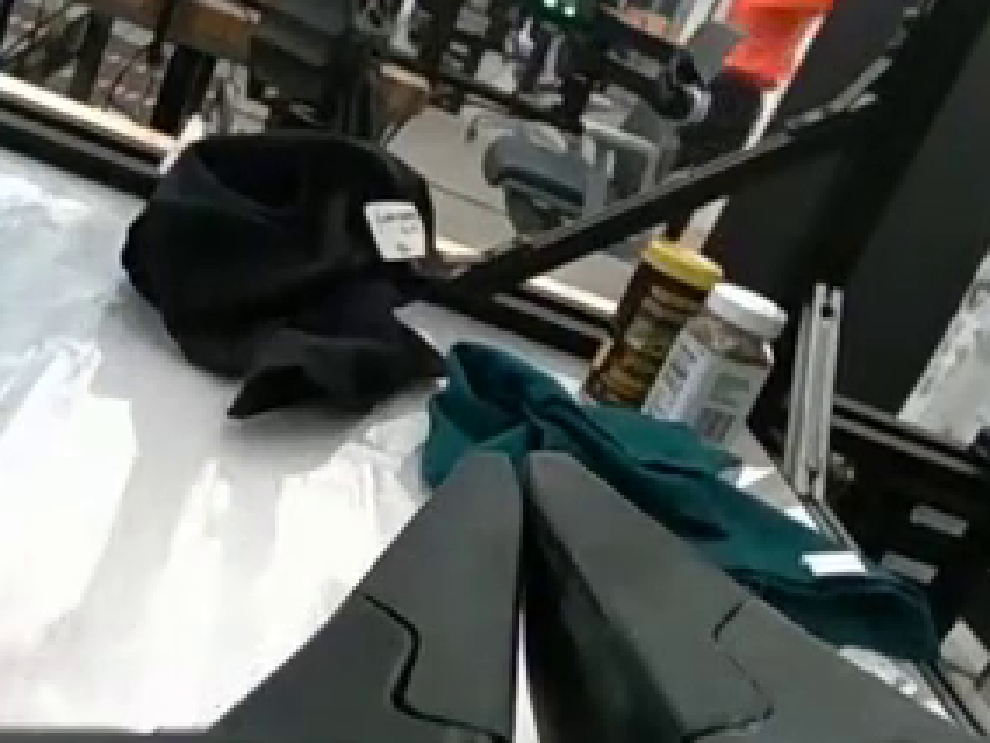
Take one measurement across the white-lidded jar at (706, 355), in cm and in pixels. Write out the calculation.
Real size ≈ 5.3 cm
Endpoints: (676, 340), (760, 382)
Size in the image = √((760 − 676)² + (382 − 340)²) = 94 px
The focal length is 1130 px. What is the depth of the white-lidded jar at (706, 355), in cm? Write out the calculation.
Distance = focal length × real size ÷ size in the image = 1130 × 5.3 ÷ 94 = 63.7 cm
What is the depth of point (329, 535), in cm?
45.4
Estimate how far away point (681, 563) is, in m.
0.080
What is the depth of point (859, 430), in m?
0.843
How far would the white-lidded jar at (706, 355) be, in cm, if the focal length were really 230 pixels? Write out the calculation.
Distance = focal length × real size ÷ size in the image = 230 × 5.3 ÷ 94 = 13.0 cm
